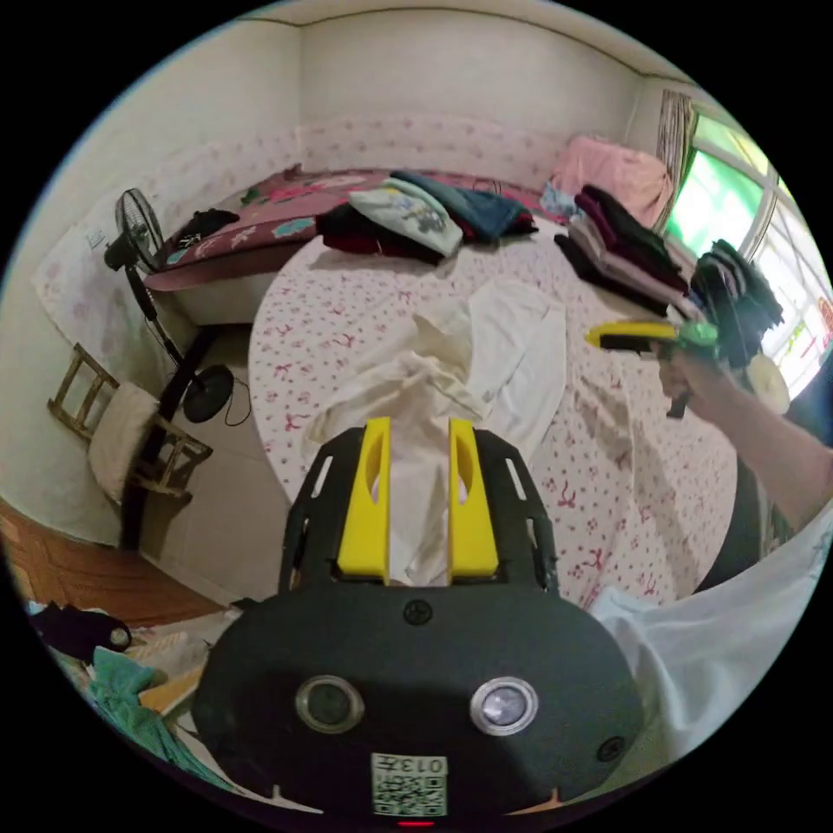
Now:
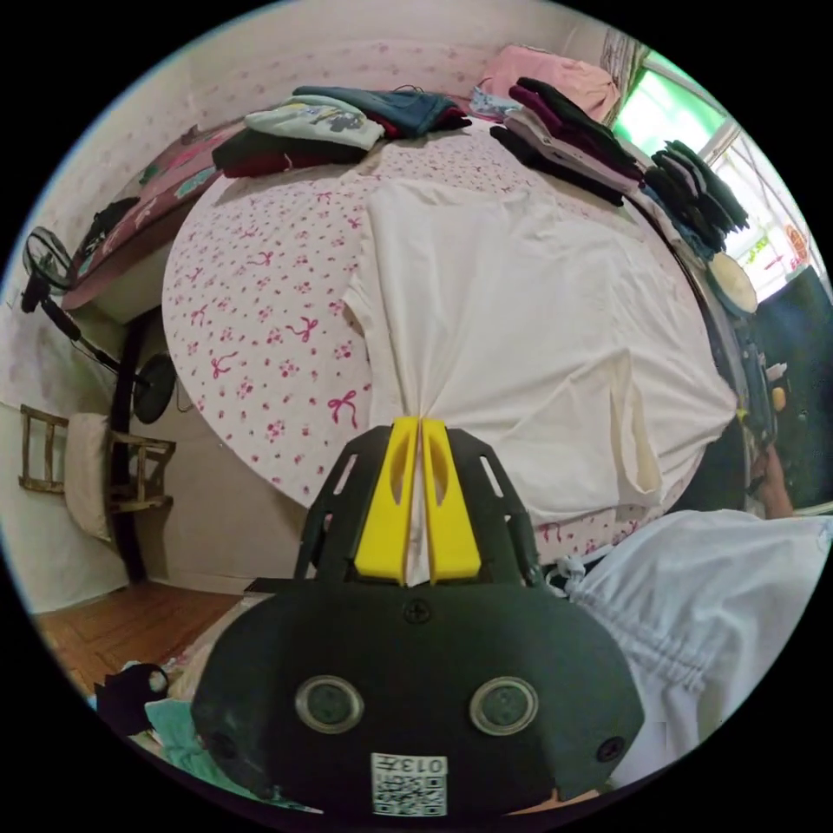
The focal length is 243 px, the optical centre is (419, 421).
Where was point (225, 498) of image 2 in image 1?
[243, 516]
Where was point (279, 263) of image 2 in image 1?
[358, 349]
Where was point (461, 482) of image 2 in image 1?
moved
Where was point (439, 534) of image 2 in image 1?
moved
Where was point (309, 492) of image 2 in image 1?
hidden
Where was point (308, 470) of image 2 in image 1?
hidden
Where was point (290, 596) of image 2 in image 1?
on the gripper
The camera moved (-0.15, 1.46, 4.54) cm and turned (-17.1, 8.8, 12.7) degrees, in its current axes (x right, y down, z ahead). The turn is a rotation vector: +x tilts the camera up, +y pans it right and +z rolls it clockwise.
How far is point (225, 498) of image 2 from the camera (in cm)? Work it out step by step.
Same point in image 1: (243, 516)
Lens distortion: too large to triangulate
Depth: about 74.4 cm
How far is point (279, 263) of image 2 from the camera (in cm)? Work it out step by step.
Same point in image 1: (358, 349)
Lens distortion: too large to triangulate
Depth: about 19.1 cm
